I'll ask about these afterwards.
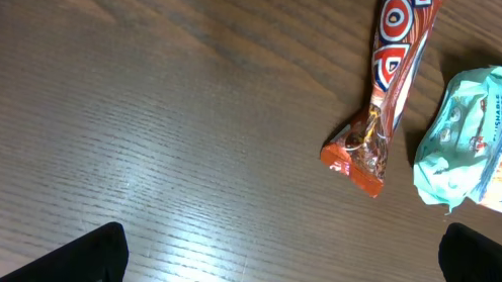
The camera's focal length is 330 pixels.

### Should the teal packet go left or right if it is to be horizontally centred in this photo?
Left

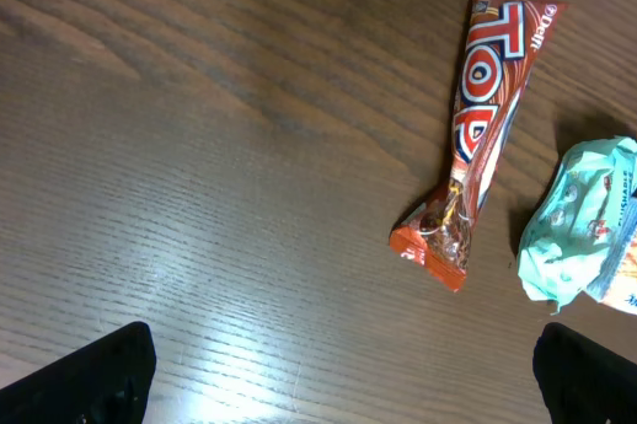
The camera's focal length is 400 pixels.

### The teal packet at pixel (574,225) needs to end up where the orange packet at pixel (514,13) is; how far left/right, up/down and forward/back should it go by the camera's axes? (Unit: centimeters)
4.8 centimetres to the left, 11.6 centimetres up and 2.6 centimetres back

